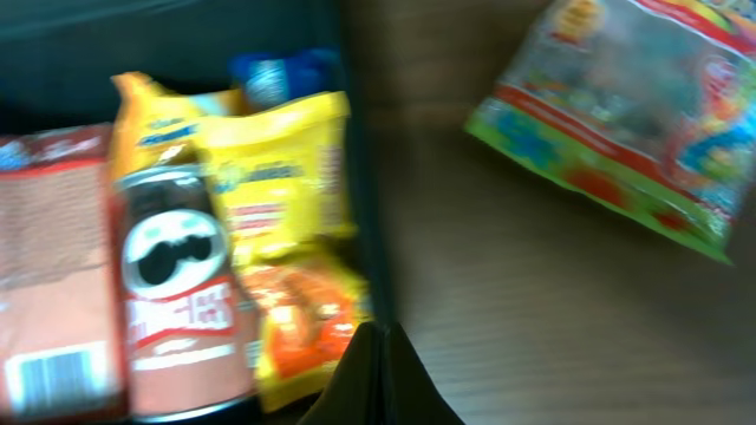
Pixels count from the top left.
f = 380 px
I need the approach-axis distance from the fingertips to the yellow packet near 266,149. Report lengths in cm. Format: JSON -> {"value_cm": 7.5}
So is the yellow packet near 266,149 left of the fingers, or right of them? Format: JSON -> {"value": "left"}
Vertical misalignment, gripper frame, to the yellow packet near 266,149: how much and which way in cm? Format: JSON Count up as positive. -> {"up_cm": 3.0}
